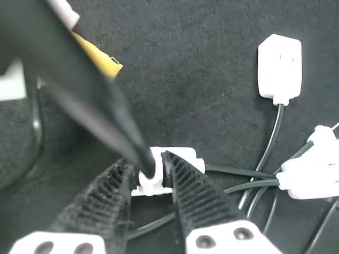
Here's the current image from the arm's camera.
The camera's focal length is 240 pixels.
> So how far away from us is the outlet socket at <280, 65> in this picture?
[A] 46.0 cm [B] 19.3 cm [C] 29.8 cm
B
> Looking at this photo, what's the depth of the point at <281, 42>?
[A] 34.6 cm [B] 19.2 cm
B
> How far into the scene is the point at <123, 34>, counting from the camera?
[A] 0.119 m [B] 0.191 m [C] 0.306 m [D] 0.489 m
B
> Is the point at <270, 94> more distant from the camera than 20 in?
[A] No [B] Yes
A
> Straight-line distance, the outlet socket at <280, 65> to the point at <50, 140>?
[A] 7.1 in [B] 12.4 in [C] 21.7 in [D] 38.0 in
A
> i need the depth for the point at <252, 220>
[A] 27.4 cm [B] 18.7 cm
B
